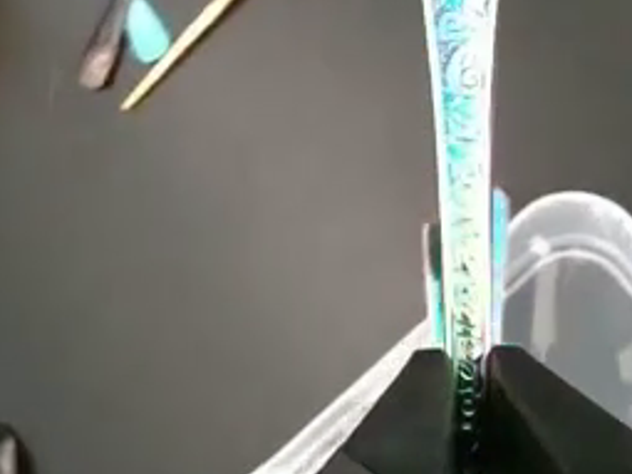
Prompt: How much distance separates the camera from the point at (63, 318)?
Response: roughly 385 millimetres

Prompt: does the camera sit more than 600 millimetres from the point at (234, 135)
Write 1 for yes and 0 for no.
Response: 0

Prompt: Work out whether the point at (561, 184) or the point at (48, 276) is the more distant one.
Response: the point at (48, 276)

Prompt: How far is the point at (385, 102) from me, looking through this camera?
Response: roughly 340 millimetres

